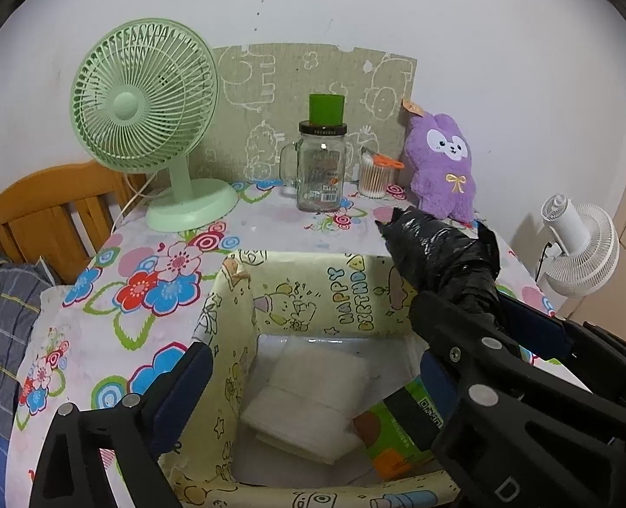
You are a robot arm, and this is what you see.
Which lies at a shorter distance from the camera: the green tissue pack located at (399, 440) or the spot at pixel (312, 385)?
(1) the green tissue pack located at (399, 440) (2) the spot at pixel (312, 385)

1

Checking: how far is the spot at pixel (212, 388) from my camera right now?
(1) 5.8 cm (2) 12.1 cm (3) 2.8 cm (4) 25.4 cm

2

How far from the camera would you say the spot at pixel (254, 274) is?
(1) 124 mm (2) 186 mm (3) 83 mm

2

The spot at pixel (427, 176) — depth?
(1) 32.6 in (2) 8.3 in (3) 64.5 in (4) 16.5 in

4

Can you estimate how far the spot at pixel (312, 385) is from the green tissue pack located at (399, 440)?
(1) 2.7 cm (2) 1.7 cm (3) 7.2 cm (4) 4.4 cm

3

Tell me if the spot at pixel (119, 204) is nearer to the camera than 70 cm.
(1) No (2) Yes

2

